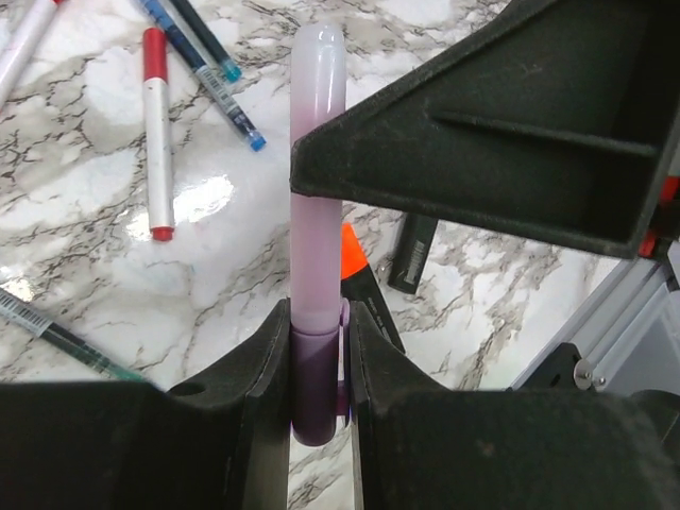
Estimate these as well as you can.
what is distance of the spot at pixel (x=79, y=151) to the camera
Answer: The spot at pixel (x=79, y=151) is at a depth of 22 cm.
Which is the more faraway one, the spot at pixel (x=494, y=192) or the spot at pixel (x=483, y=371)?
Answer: Given the spot at pixel (x=494, y=192) and the spot at pixel (x=483, y=371), the farther one from the lens is the spot at pixel (x=483, y=371).
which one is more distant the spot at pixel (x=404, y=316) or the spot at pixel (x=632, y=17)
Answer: Ranking the spot at pixel (x=404, y=316) and the spot at pixel (x=632, y=17) by depth, the farther comes out as the spot at pixel (x=404, y=316).
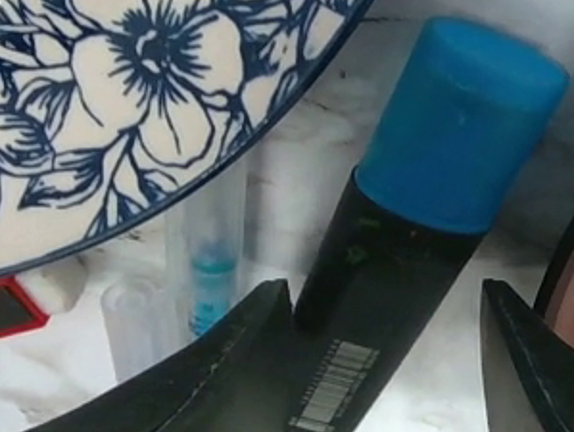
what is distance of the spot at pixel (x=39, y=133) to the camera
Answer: The spot at pixel (x=39, y=133) is at a depth of 13 cm.
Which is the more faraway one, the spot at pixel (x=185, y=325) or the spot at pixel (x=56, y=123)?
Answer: Given the spot at pixel (x=185, y=325) and the spot at pixel (x=56, y=123), the farther one from the lens is the spot at pixel (x=185, y=325).
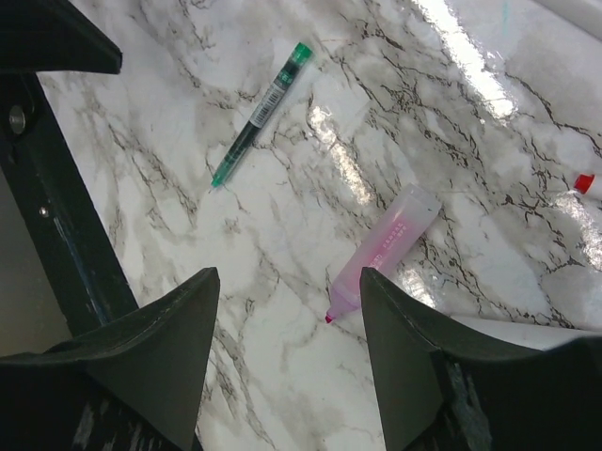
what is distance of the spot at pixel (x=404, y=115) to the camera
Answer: The spot at pixel (x=404, y=115) is at a depth of 21 cm.
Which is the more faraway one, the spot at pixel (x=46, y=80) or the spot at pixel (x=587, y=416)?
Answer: Given the spot at pixel (x=46, y=80) and the spot at pixel (x=587, y=416), the farther one from the lens is the spot at pixel (x=46, y=80).
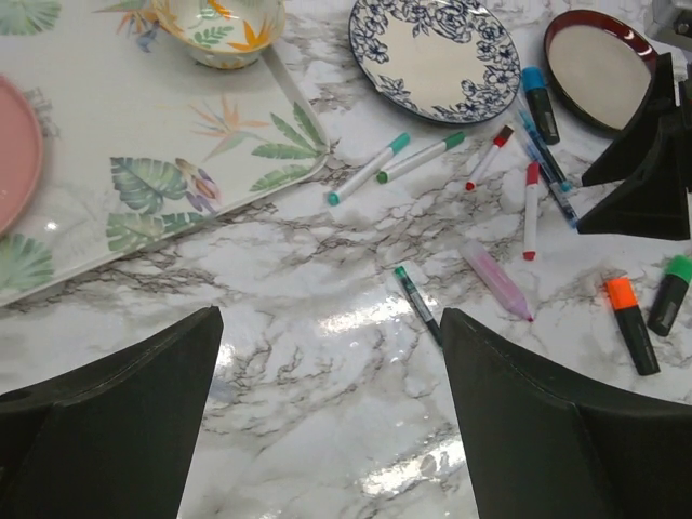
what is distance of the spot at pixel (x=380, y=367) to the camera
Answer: The spot at pixel (x=380, y=367) is at a depth of 38 cm.
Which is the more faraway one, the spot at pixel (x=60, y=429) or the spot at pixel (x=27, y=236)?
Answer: Given the spot at pixel (x=60, y=429) and the spot at pixel (x=27, y=236), the farther one from the lens is the spot at pixel (x=27, y=236).
